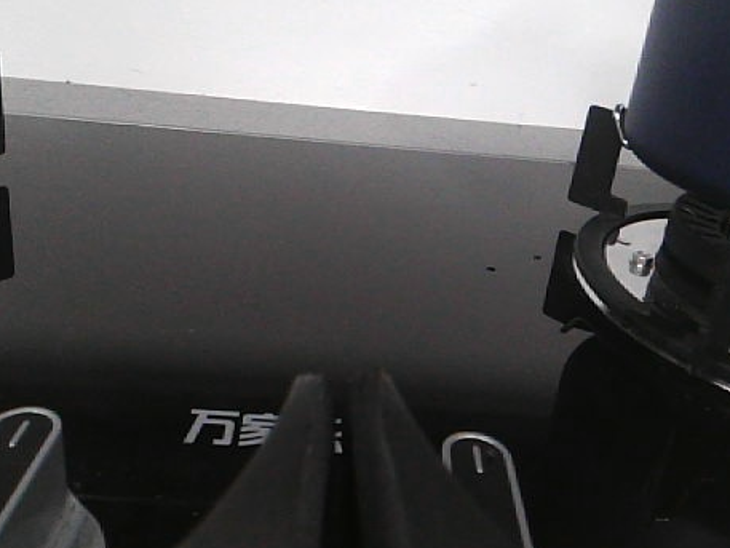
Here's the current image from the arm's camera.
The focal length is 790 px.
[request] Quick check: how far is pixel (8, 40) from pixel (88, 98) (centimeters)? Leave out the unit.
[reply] 7.2
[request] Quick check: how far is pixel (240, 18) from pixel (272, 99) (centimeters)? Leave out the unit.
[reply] 6.1
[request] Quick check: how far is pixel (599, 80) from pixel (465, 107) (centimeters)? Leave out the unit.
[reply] 9.7
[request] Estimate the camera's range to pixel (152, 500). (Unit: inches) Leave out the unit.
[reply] 8.5
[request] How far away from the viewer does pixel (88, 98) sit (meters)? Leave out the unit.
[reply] 0.519
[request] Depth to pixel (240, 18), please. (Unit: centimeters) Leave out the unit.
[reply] 52.5
